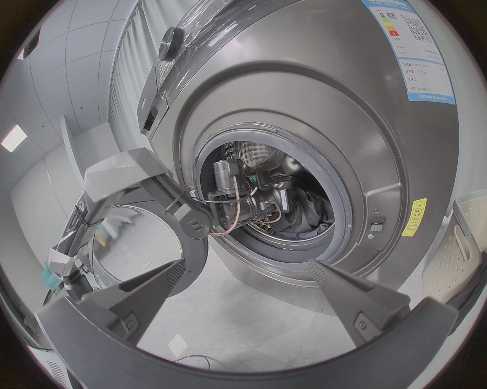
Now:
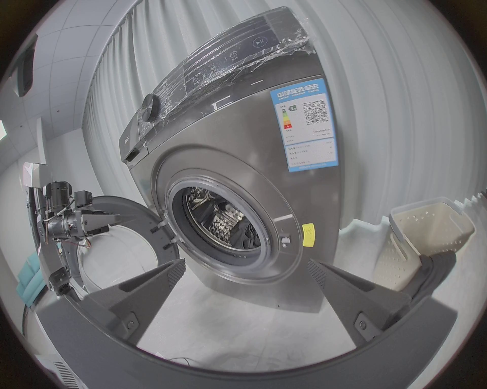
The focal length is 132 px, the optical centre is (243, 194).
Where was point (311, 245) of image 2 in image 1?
[411, 234]
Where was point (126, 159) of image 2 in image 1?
[145, 128]
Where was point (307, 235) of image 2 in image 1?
[413, 218]
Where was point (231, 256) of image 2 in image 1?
[273, 248]
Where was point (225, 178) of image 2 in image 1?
[291, 118]
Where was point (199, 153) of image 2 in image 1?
[246, 81]
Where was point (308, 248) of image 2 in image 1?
[405, 239]
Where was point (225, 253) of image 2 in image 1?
[265, 243]
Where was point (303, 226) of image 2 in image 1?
[415, 202]
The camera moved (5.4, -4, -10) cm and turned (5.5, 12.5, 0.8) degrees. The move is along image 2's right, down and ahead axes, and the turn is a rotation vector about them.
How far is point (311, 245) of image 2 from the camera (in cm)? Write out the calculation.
In image 1: (411, 234)
Lens distortion: too large to triangulate
Depth by eye: about 22.0 cm
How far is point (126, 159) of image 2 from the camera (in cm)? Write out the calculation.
In image 1: (145, 128)
Lens distortion: too large to triangulate
Depth by eye: about 34.6 cm
